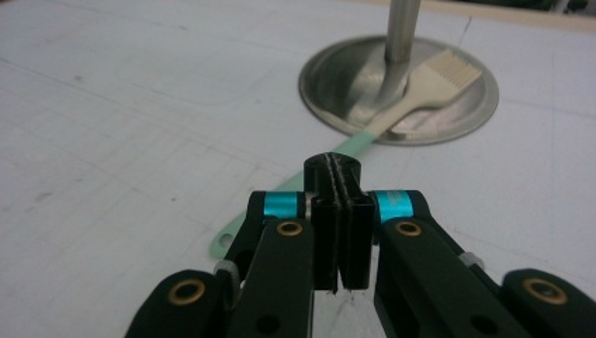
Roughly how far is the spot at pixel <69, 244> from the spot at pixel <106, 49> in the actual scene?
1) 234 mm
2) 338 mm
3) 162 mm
1) 234 mm
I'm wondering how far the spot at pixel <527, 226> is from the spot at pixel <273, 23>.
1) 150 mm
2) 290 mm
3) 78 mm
2) 290 mm
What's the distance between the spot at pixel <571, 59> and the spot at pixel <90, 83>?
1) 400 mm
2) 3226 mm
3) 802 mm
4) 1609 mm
1) 400 mm
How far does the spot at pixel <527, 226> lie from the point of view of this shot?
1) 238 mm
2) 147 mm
2) 147 mm
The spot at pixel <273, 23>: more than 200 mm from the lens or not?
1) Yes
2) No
1) Yes
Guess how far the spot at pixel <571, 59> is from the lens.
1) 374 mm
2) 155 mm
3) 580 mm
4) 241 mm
4) 241 mm
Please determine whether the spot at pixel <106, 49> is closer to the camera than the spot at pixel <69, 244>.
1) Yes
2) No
2) No
